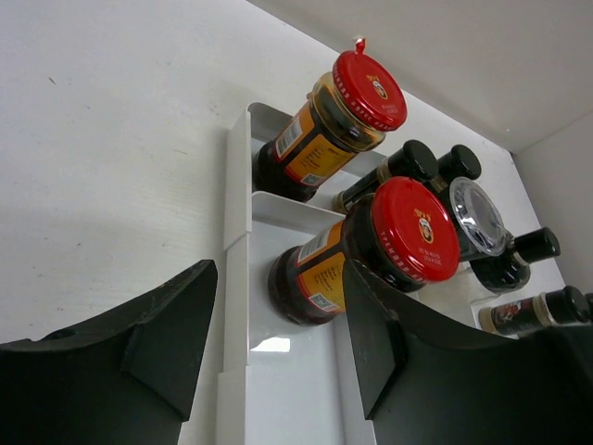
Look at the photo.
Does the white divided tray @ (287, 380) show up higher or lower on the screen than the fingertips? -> Lower
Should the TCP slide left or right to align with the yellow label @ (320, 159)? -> Right
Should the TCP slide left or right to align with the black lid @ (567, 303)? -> Right
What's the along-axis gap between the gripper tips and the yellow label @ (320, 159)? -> ~13.8 centimeters
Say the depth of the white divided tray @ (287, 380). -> ~27.0 centimeters
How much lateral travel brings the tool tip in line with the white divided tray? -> 0.3 centimeters right
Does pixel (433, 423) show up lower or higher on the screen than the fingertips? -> Lower
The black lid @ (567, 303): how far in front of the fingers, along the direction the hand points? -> ~9.4 centimeters
